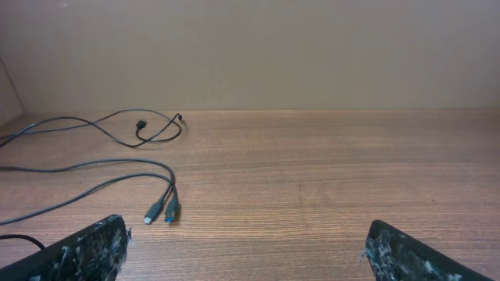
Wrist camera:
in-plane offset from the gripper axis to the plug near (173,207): 4.0 in left / 5.9 in down.
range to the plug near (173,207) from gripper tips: 10.2 in.
